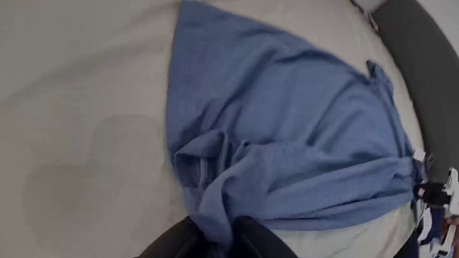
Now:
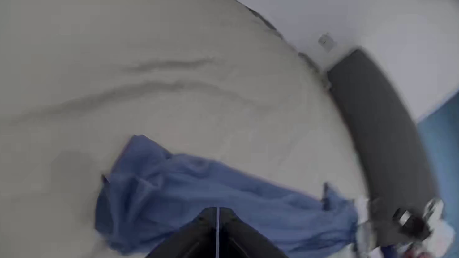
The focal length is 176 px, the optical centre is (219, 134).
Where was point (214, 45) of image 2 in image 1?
out of view
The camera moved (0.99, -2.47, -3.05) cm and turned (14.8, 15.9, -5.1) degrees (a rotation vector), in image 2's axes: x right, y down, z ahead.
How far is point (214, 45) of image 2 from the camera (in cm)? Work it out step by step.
Match in image 1: out of view, so can't triangulate
Depth by eye: about 39.3 cm
